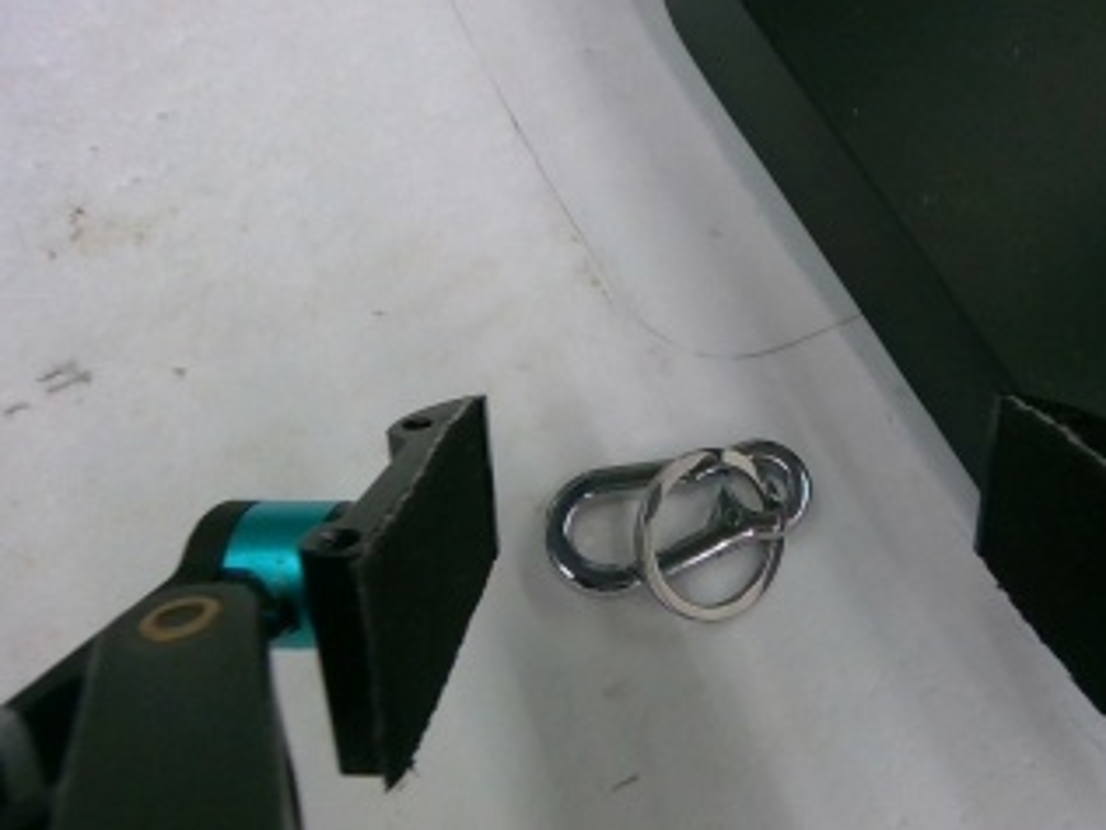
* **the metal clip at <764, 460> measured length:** 4.4 centimetres
